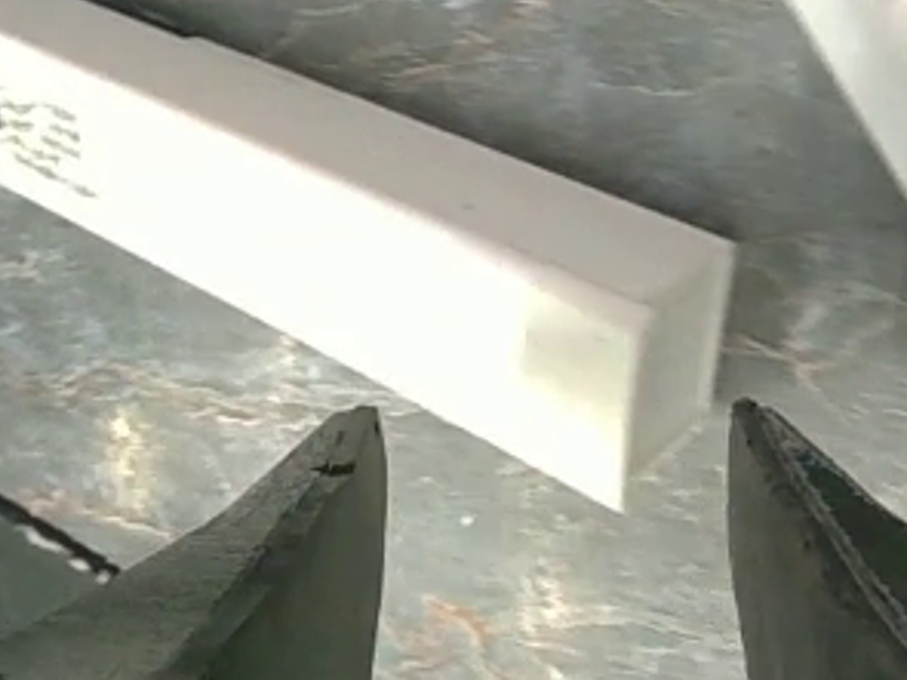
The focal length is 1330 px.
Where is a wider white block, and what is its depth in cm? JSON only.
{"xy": [496, 287], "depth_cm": 16.1}
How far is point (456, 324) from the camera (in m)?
0.168
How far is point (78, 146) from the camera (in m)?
0.206
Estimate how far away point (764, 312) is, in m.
0.172
